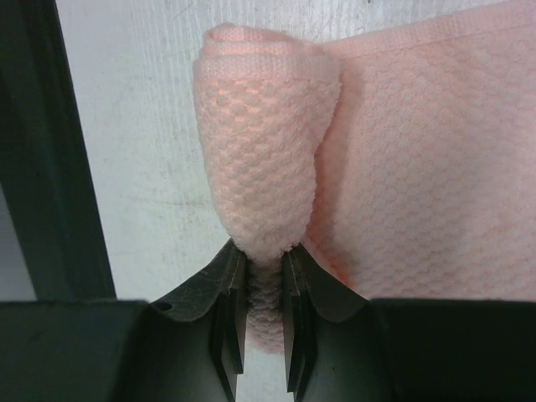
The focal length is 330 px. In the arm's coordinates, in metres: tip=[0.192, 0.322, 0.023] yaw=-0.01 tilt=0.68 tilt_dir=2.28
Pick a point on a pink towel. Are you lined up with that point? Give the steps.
Pink towel: pixel (419, 151)
Where the gripper would land, going straight down: (276, 226)
Gap right in the picture: about 0.059 m
Gap up in the picture: about 0.045 m
Picture right, in the arm's axes = (cos(yaw), sin(yaw)) = (cos(-0.01), sin(-0.01)) = (1.000, -0.010)
Picture up, in the arm's axes = (-sin(yaw), cos(yaw)) = (0.010, 1.000)
Move = gap right * picture right + gap up * picture up = 0.059 * (1.000, -0.010) + 0.045 * (0.010, 1.000) = (0.059, 0.044) m
Target = tip + move = (0.192, 0.322) + (0.059, 0.044) = (0.251, 0.366) m
Distance to move = sqrt(0.059^2 + 0.044^2) = 0.074 m
Lined up (within 0.02 m)? 0.074 >= 0.02, so no
